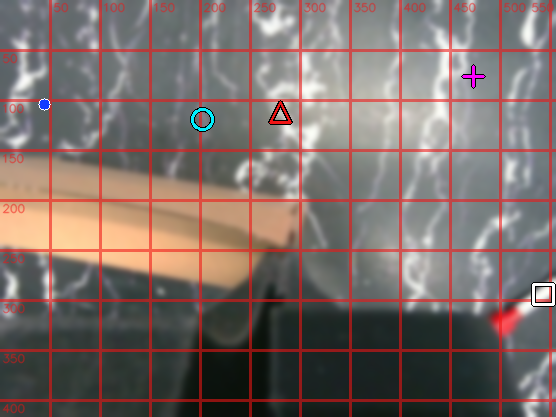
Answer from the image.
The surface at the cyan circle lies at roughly 29.1 cm from the camera.
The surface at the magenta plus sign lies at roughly 26.4 cm from the camera.
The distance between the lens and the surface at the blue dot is 30.3 cm.
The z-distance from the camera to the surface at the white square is 27.6 cm.
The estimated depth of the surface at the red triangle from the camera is 28.4 cm.
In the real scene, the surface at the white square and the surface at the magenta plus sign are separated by 17.5 cm, point to point.
